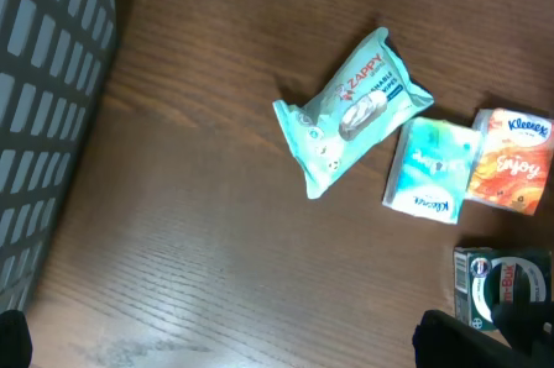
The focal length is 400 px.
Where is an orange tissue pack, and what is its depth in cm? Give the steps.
Pixel: (513, 162)
Edge pixels: (497, 206), (520, 112)
Apparent size = sqrt((520 - 497)^2 + (206 - 112)^2) = 97 px
Actual size ≈ 7.1 cm
Distance = focal length * actual size / apparent size = 400 * 7.1 / 97 = 29.3 cm
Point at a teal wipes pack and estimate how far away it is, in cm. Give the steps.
Pixel: (370, 99)
Edge pixels: (292, 153), (406, 71)
Apparent size = sqrt((406 - 292)^2 + (153 - 71)^2) = 140 px
Actual size ≈ 10.4 cm
Distance = focal length * actual size / apparent size = 400 * 10.4 / 140 = 29.7 cm
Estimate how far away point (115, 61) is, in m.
0.348
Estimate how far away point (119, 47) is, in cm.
34.7
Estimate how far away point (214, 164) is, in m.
0.344
